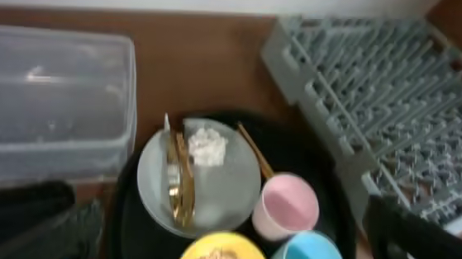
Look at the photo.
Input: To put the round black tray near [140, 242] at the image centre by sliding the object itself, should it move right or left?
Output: Right
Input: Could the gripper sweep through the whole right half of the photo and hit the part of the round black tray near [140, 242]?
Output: No
